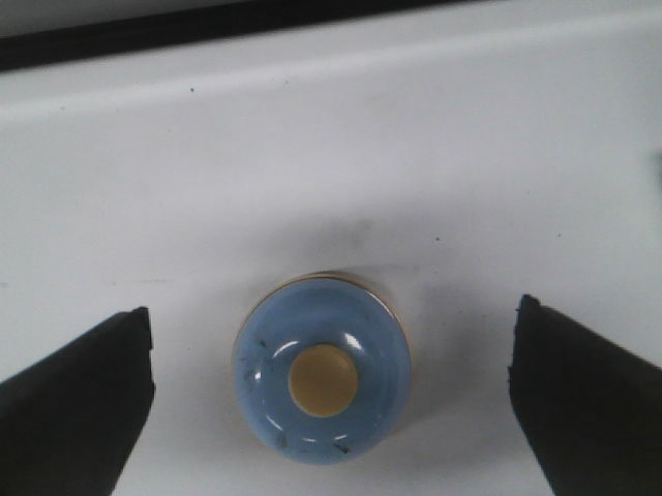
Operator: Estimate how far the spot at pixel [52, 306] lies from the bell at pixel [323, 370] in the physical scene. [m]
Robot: 0.112 m
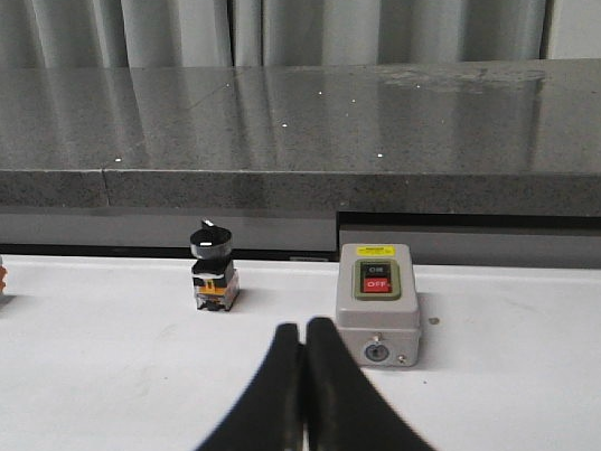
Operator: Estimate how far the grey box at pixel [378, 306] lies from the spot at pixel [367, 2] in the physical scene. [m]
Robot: 0.811 m
